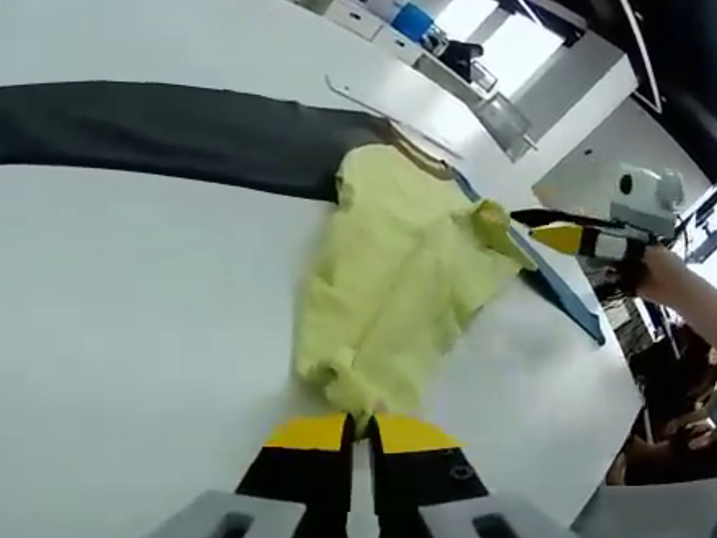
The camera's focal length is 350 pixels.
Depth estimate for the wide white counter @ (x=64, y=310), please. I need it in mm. 105 millimetres.
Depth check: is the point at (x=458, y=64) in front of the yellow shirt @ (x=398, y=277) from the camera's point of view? No.
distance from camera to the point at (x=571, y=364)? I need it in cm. 37.7 centimetres.
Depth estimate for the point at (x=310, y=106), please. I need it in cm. 34.7 centimetres.
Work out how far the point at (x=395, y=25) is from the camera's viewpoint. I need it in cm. 213.4 centimetres.
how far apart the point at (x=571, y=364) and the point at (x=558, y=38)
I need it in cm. 600.3 centimetres.
